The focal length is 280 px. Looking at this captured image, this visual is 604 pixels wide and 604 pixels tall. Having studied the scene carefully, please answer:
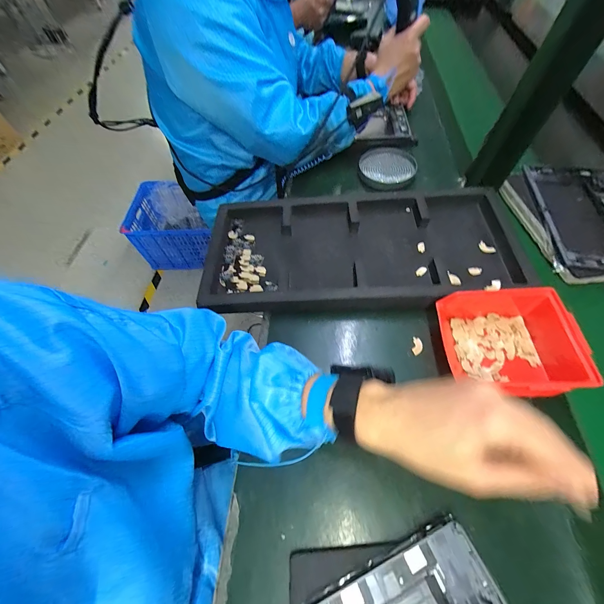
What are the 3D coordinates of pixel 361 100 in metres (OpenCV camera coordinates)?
(0.114, -0.387, 0.530)

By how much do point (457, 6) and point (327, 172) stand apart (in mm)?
1066

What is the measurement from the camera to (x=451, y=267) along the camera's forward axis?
1.410ft

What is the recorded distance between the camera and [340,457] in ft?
1.06

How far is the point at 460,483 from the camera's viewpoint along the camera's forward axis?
0.20m

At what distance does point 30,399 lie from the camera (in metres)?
0.17

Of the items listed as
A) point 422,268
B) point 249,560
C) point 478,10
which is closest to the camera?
point 249,560

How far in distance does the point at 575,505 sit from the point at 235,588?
297 millimetres

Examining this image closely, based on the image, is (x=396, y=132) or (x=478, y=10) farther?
(x=478, y=10)

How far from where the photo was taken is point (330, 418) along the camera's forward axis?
247mm

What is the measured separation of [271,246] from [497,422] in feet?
1.30

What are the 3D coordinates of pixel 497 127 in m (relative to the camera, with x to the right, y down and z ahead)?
(0.300, -0.267, 0.424)

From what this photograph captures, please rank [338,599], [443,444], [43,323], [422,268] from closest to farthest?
[43,323]
[443,444]
[338,599]
[422,268]

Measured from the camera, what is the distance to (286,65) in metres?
0.58

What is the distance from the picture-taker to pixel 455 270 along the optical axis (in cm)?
42.7

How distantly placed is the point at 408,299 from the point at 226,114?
514 mm

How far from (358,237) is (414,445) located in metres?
0.34

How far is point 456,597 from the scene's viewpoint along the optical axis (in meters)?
0.25

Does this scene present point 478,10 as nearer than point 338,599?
No

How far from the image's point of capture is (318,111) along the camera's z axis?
19.90 inches

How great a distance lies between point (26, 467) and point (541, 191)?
75.4cm

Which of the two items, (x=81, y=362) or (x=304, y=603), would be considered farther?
(x=304, y=603)

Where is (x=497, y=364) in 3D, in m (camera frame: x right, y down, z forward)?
(0.253, 0.080, 0.359)
